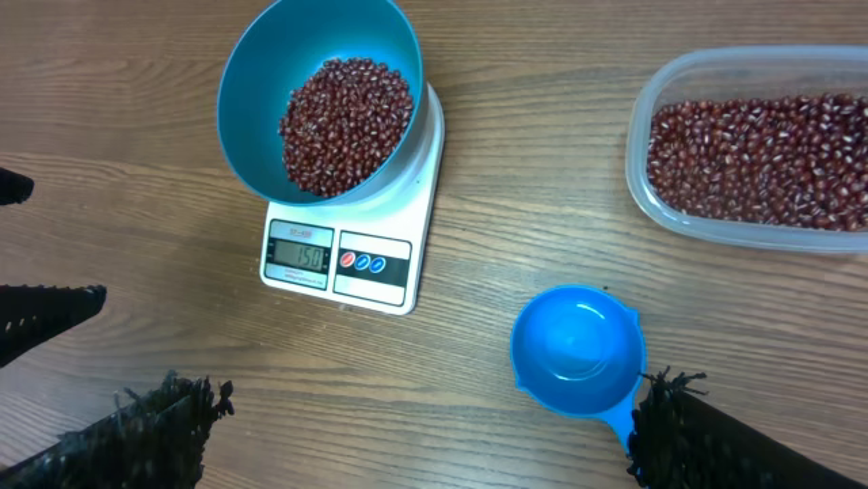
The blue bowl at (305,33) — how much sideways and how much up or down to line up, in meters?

0.104 meters to the left, then 0.078 meters up.

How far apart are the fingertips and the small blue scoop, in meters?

Around 0.247 meters.

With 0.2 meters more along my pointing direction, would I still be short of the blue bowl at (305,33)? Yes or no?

Yes.

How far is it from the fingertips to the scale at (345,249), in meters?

Around 0.301 meters.

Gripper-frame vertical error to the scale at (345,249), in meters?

0.094 meters down.

